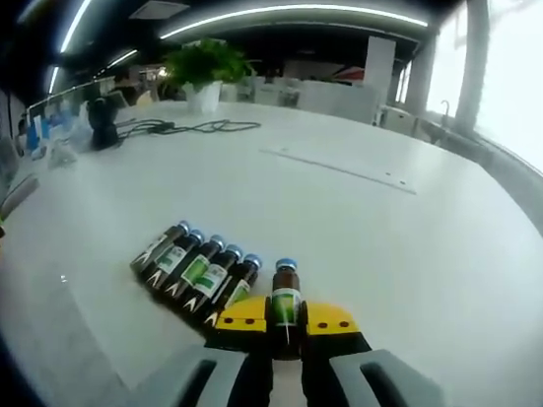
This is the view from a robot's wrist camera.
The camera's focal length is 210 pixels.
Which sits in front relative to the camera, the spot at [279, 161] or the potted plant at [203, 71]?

the spot at [279, 161]

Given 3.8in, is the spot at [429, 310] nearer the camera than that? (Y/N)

N

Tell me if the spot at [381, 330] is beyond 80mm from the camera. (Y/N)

Y

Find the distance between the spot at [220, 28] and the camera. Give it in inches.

around 146.2in

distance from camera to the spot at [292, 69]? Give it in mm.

around 4434mm

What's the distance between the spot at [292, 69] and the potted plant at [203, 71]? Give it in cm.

around 484.1cm

